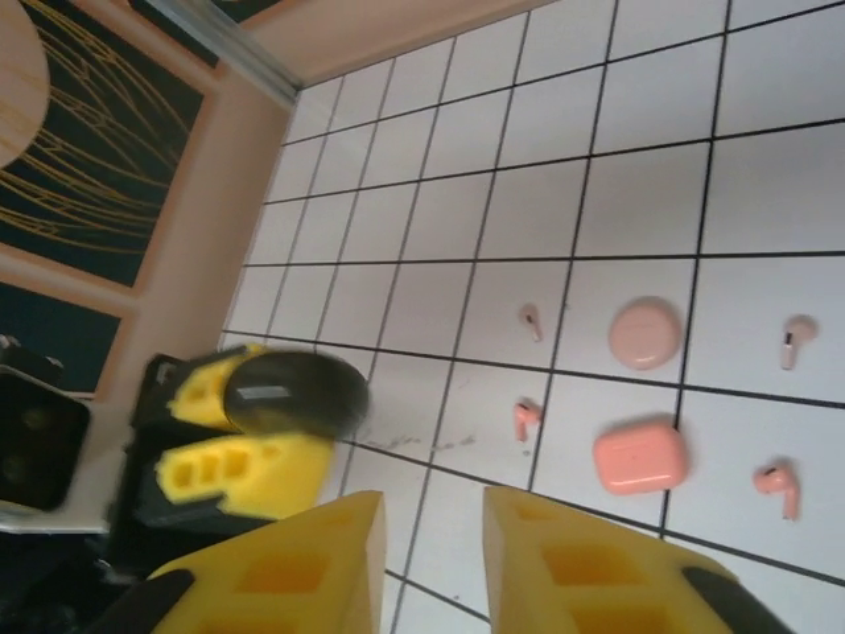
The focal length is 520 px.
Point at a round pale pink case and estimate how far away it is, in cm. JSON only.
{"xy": [647, 333], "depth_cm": 37.5}
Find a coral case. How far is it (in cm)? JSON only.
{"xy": [641, 457], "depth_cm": 35.3}
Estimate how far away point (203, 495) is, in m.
0.177
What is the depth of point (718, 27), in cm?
43.5
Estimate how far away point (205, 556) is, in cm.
6.7
